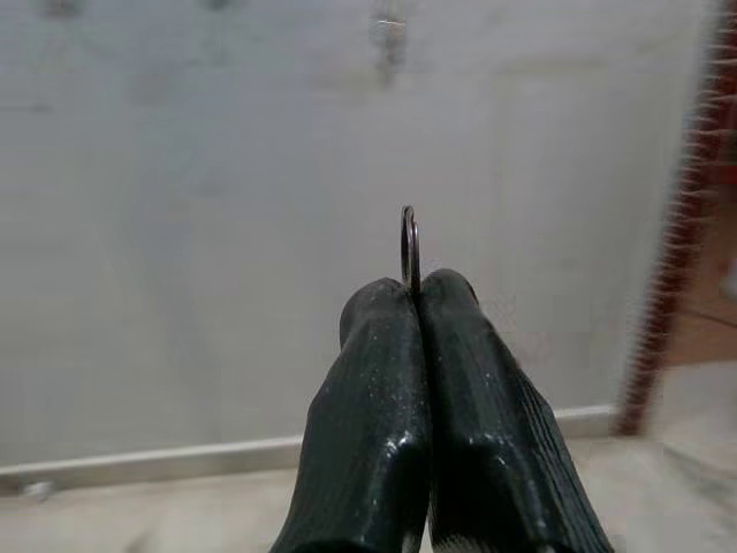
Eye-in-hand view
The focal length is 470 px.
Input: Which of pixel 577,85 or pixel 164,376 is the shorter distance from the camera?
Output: pixel 577,85
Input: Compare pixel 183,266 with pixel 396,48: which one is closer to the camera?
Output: pixel 396,48
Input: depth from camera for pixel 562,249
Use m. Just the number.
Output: 0.813
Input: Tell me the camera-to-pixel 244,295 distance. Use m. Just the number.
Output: 0.827
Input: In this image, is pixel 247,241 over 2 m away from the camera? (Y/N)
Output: N
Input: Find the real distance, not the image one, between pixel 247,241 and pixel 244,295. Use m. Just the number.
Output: 0.101
